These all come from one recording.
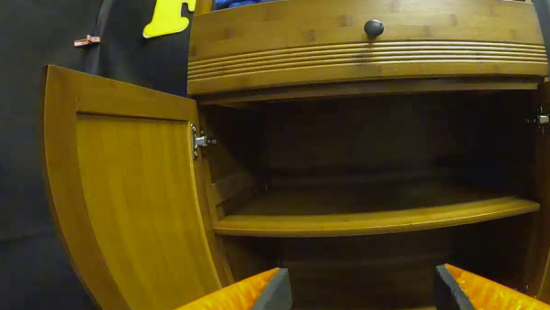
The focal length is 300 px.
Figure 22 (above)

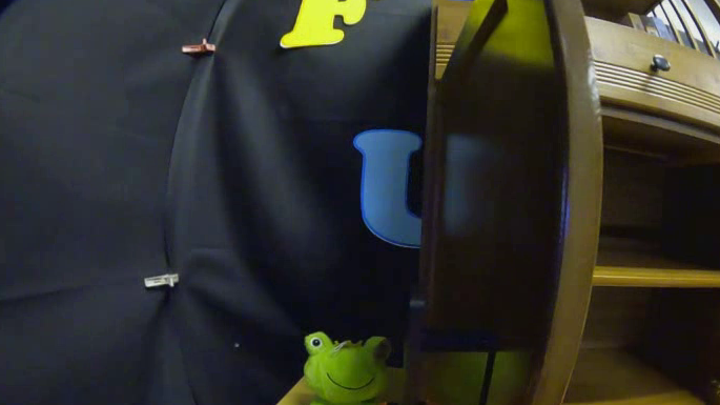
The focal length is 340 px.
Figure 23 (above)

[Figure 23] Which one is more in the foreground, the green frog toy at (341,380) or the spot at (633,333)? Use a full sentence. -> Between the green frog toy at (341,380) and the spot at (633,333), the one more in the foreground is the green frog toy at (341,380).
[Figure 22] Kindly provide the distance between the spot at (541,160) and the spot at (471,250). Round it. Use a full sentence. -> A straight line from the spot at (541,160) to the spot at (471,250) would be 46 cm long.
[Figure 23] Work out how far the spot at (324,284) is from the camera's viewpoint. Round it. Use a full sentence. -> The photo places the spot at (324,284) at a depth of 87 cm.
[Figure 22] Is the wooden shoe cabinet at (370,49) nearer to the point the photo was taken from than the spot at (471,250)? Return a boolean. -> True
